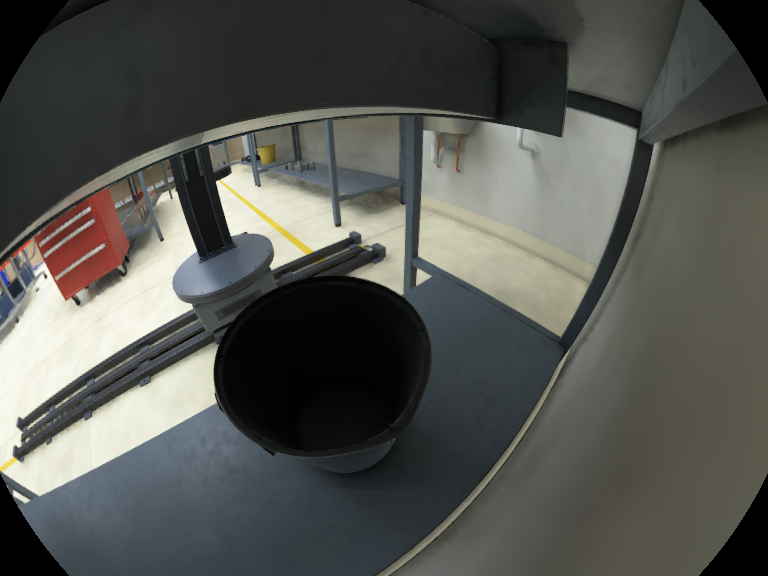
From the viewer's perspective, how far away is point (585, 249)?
108.6cm

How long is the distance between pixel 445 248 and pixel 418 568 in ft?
4.549

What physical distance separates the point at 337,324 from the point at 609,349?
17.57 inches

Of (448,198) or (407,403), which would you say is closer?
(407,403)

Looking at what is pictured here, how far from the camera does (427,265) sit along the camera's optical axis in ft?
2.975

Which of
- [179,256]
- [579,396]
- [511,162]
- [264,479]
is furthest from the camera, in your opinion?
[179,256]

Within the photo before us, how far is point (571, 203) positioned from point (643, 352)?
128.4 centimetres

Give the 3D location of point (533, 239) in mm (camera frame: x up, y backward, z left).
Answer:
(286, -1324, -882)

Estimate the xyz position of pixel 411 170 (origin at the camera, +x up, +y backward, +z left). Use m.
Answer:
(0.370, -0.749, -0.087)

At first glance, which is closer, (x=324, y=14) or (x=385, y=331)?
(x=324, y=14)

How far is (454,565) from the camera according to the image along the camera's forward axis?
15.4 centimetres

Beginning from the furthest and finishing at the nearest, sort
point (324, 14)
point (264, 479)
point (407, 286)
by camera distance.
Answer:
point (407, 286)
point (264, 479)
point (324, 14)

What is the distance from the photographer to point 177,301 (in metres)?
1.072

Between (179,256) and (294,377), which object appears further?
(179,256)

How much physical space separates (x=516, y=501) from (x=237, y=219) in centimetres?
240.2

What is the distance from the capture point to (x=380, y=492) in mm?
350

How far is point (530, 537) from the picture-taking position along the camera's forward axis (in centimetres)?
10.4

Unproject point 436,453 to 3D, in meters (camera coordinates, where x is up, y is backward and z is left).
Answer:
(-0.311, -0.407, -0.099)

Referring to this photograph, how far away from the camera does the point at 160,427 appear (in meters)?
0.546

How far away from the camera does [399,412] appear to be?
42.9 cm

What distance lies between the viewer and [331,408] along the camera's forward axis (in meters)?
0.485

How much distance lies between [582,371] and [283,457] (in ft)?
1.906

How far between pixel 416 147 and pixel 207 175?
0.757 meters
